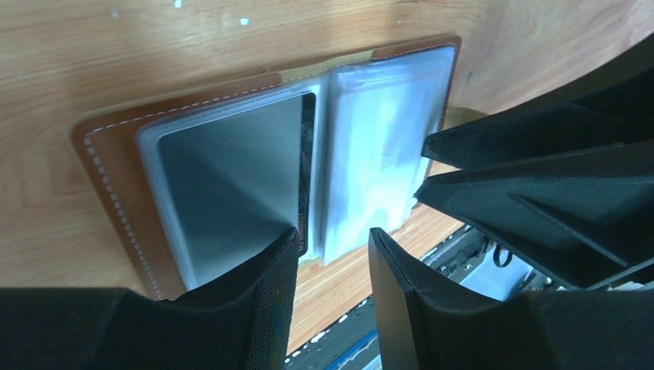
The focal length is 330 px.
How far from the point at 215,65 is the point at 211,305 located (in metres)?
0.068

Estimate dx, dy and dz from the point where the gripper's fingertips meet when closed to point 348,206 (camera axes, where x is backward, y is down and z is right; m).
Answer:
(-0.004, -0.010, 0.008)

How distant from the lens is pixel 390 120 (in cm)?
14.1

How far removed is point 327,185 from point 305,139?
0.99 inches

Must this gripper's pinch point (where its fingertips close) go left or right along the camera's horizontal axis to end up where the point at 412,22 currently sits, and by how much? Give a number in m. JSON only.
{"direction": "right", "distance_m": 0.034}

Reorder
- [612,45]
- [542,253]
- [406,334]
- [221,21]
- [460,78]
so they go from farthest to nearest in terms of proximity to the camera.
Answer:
1. [612,45]
2. [460,78]
3. [542,253]
4. [221,21]
5. [406,334]

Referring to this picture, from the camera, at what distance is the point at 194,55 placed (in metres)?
0.091

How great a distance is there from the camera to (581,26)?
25.1 cm

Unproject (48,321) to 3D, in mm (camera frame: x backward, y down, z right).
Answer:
(-31, 13, -27)

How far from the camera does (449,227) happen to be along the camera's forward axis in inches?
11.37

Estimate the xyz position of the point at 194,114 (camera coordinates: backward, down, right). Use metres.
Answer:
(-0.097, -0.022, -0.040)

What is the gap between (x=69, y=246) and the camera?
0.096 meters

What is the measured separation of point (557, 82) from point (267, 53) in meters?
0.275

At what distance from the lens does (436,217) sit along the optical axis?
10.20 inches

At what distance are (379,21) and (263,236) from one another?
0.095 metres

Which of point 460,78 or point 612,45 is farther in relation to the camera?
point 612,45

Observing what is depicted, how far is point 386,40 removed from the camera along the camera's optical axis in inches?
5.23

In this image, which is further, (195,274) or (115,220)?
(195,274)

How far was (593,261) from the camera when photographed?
137 millimetres

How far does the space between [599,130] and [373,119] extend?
0.098 metres

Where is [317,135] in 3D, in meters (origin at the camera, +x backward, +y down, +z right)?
(-0.127, -0.020, -0.006)

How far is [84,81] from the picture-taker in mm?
79

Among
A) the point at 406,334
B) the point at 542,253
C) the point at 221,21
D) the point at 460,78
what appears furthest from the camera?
the point at 460,78

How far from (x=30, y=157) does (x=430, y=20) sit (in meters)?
0.147

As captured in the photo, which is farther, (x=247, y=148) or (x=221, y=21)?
(x=247, y=148)

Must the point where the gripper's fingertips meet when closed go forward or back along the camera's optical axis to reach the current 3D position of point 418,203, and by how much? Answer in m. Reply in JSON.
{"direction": "forward", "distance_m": 0.074}

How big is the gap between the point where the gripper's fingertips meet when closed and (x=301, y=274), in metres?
0.045
